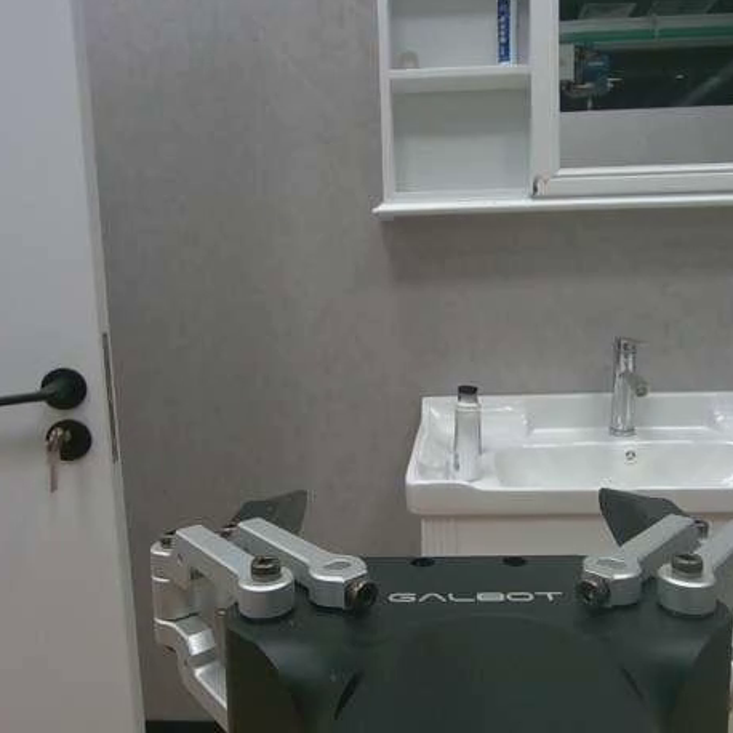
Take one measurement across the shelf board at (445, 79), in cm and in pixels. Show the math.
Physical size ≈ 25.6 cm
Edges: (391, 82), (528, 76)
Apparent size = √((528 - 391)² + (82 - 76)²) = 137 px
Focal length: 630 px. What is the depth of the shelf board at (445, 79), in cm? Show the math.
Depth = focal length · physical size / apparent size = 630 · 25.6 / 137 = 117.7 cm
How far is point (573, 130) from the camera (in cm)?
116.0
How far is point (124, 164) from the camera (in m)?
1.300
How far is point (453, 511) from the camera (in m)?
0.867
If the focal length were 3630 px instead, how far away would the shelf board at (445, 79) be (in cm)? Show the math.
Depth = focal length · physical size / apparent size = 3630 · 25.6 / 137 = 678.3 cm
